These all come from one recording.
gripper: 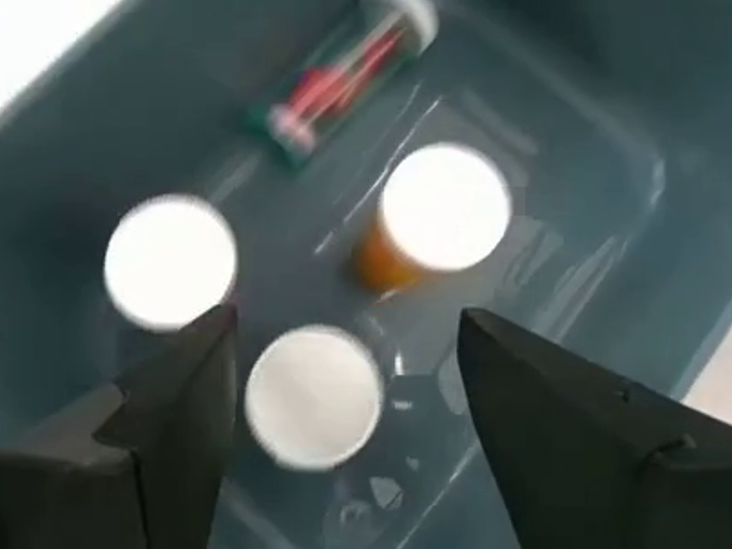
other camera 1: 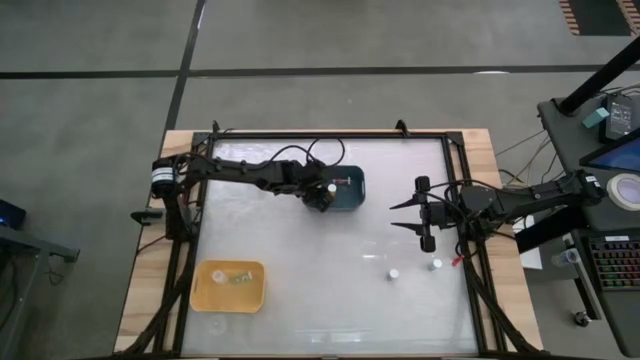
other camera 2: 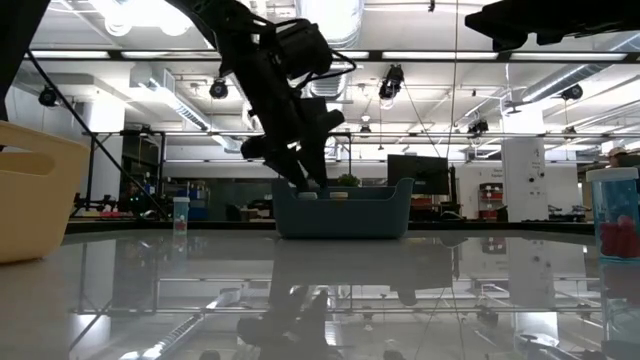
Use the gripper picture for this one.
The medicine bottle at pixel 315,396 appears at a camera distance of 4 inches.
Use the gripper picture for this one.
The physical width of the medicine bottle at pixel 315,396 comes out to 1 inch.
